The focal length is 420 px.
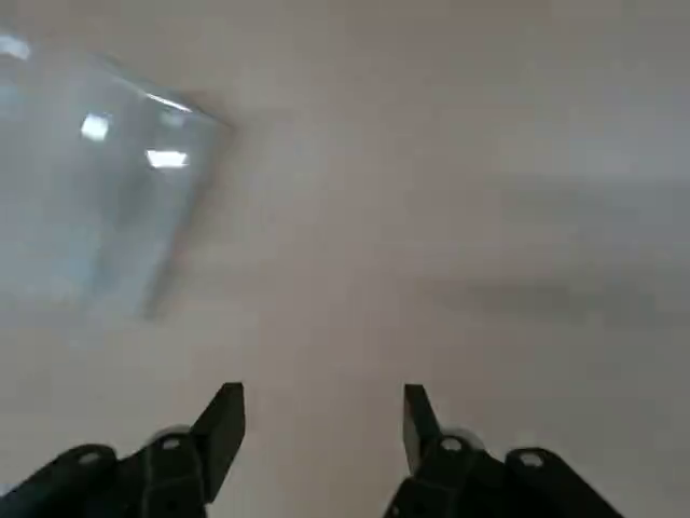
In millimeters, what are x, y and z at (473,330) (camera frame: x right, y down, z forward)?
(117, 61, 385)

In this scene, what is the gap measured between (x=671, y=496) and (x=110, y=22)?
677 millimetres

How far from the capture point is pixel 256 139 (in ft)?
1.257

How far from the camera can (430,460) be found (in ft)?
0.320

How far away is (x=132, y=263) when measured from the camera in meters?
0.427

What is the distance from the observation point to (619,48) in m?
0.325

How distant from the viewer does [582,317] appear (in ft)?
1.206

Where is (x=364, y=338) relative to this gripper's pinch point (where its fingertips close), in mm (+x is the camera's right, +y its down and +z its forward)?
(26, 20, 248)

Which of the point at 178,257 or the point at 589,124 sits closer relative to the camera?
the point at 589,124

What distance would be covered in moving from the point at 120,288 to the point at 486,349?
374 mm

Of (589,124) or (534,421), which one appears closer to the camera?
(589,124)

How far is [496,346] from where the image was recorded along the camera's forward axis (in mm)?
385

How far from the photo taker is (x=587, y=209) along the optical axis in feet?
1.150

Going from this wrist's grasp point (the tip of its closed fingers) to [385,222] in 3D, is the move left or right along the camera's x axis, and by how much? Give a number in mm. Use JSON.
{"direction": "right", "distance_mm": 43}

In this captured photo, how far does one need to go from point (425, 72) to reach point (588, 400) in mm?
327

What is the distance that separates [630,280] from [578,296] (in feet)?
0.142

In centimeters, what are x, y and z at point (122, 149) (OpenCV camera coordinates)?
(-21.7, -11.2, 40.2)

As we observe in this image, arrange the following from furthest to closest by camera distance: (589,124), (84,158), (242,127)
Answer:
(84,158) > (242,127) > (589,124)

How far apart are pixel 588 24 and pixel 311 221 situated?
10.84 inches

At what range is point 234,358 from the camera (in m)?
0.431

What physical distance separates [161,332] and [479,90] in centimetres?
38.6

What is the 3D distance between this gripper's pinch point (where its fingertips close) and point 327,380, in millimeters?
271

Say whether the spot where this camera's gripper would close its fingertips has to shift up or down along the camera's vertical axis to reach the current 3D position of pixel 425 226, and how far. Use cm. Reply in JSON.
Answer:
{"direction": "up", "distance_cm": 8.5}

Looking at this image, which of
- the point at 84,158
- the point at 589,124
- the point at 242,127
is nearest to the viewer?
the point at 589,124

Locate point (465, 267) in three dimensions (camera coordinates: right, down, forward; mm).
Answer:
(106, 2, 376)

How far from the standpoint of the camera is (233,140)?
1.267ft

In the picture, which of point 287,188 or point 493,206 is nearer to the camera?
point 493,206
